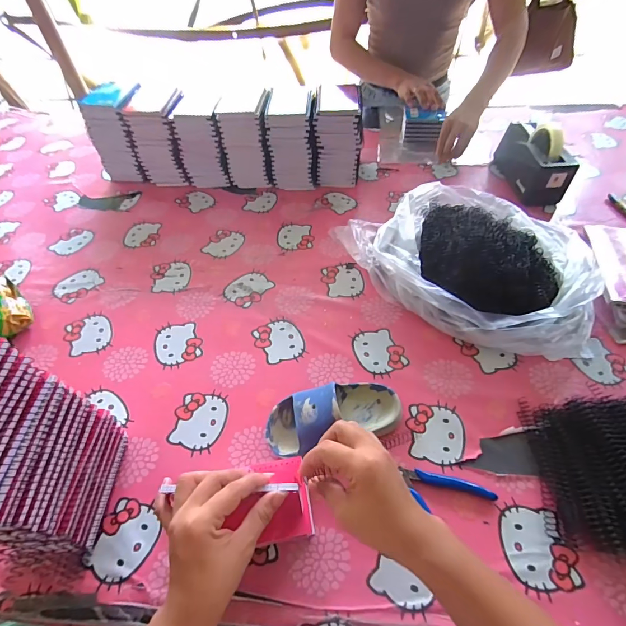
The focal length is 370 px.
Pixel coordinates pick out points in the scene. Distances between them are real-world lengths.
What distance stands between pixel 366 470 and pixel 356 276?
0.42 meters

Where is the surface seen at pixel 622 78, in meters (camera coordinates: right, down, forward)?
(1.259, -0.952, 1.487)

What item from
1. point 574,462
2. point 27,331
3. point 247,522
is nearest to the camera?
point 247,522

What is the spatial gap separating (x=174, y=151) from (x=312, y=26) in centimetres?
104.2

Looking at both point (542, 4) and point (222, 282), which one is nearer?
point (222, 282)

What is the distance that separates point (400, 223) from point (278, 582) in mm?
515

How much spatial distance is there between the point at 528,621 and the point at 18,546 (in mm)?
415

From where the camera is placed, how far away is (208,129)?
76.1 centimetres

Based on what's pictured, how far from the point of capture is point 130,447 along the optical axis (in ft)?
1.59

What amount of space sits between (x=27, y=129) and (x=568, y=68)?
192.0 centimetres

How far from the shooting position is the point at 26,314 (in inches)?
24.09

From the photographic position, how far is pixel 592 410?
1.489 feet

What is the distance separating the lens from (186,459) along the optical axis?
47.5 centimetres

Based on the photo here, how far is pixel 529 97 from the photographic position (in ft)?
4.50

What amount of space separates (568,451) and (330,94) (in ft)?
5.30

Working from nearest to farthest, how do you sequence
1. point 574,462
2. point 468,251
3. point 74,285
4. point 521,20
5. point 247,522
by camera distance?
1. point 247,522
2. point 574,462
3. point 468,251
4. point 74,285
5. point 521,20

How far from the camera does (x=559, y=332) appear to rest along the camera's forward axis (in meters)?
0.51

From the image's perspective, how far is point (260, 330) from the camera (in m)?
0.60

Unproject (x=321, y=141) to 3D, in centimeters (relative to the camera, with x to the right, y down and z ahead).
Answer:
(1.7, -35.8, 76.5)

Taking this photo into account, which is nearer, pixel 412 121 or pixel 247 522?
pixel 247 522

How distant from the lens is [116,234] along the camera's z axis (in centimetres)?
77.0

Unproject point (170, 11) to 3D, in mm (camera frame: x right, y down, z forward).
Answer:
(-828, -1751, 2126)
